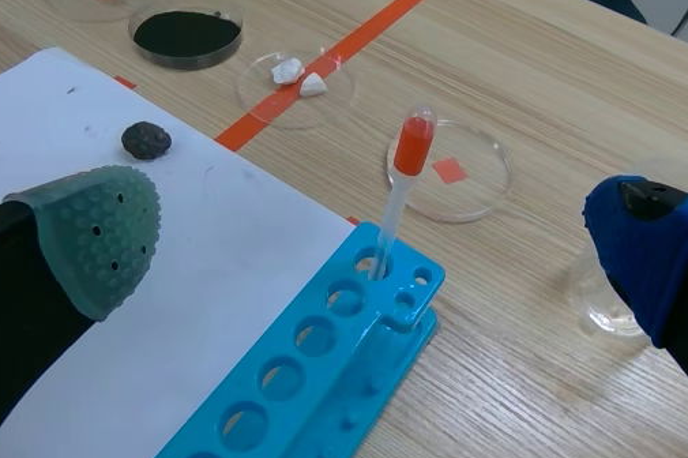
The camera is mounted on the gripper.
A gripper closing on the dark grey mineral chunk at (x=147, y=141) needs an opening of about 1.1 in.
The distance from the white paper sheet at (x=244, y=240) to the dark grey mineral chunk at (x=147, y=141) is 3.9 in.
